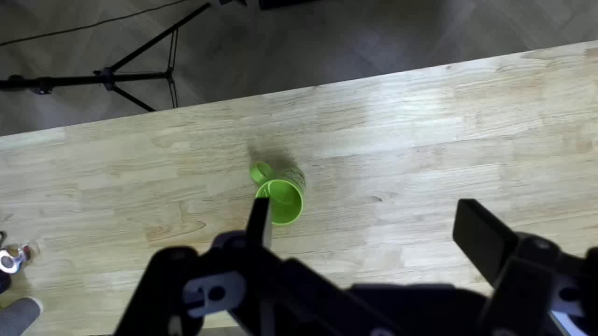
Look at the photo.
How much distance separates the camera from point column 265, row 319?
9.8 cm.
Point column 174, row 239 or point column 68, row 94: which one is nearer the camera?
Point column 174, row 239.
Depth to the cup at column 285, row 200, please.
69.3 cm.
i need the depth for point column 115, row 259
78.2 cm.
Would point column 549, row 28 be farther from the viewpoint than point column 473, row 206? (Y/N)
Y.
